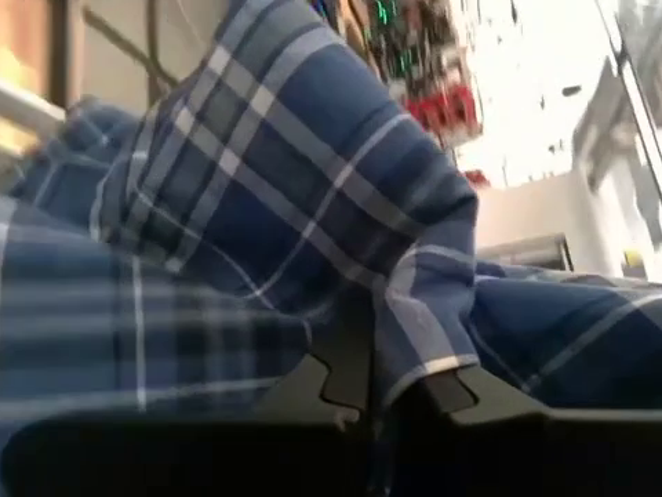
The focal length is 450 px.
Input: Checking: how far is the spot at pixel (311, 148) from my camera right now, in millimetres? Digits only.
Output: 128
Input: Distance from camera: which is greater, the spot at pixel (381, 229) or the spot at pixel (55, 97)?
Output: spot at pixel (55, 97)
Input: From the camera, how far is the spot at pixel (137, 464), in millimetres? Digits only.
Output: 35
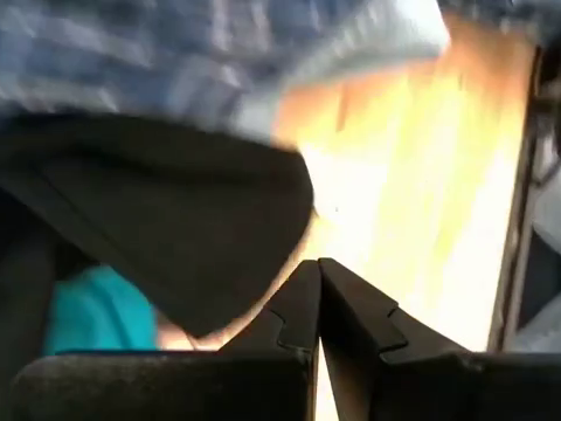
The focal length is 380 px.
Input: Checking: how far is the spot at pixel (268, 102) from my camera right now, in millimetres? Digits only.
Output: 266
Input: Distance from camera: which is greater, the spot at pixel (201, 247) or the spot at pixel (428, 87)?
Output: spot at pixel (428, 87)
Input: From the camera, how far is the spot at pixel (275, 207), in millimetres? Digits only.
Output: 253
